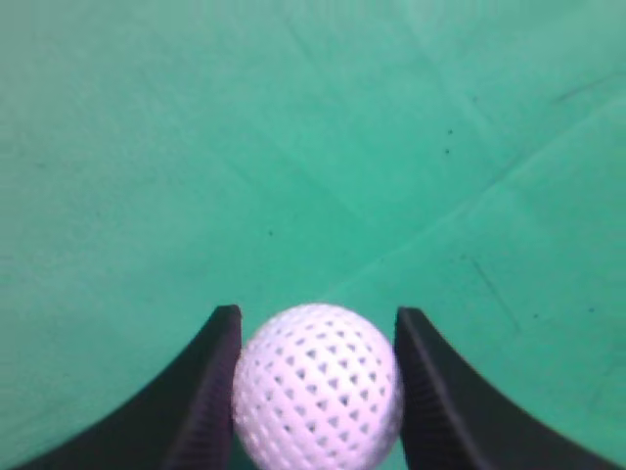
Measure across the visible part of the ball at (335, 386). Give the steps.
True span ~ 3.5 cm
Edge pixels: (234, 386), (402, 386)
Span in pixels = 402 - 234 = 168 px
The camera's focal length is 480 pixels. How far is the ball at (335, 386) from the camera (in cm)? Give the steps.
Distance from the camera = focal length * true span / span in pixels = 480 * 3.5 / 168 = 10.0 cm
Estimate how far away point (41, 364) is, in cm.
15.1
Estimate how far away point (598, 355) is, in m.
0.17
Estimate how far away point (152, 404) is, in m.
0.07
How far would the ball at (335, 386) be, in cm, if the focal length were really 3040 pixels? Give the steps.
Distance from the camera = focal length * true span / span in pixels = 3040 * 3.5 / 168 = 63.3 cm
